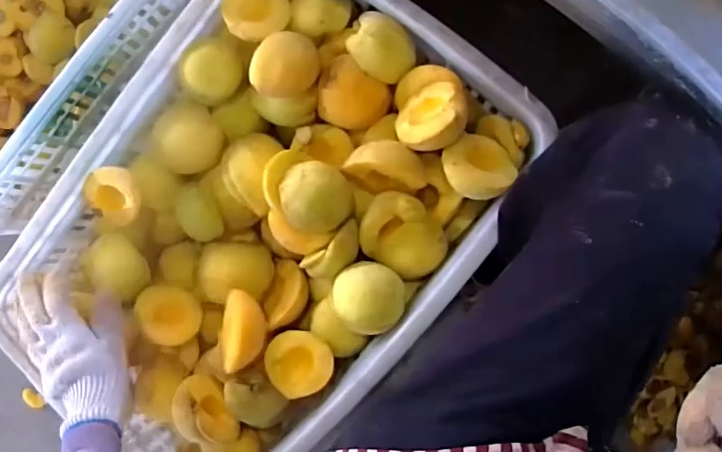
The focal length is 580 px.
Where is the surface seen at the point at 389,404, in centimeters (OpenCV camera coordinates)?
(2.5, 12.1, 38.6)

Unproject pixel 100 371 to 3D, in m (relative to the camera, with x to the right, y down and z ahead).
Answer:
(-0.219, 0.129, 0.452)

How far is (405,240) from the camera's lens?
520 mm

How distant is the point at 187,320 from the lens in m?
0.552

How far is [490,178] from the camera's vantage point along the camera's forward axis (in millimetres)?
498

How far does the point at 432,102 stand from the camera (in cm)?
50.8

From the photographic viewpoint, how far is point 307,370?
52.8cm

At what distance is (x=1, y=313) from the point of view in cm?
52.9

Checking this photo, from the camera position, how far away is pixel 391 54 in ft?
1.666

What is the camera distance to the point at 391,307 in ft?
1.615

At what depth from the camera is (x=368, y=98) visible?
51.7 cm
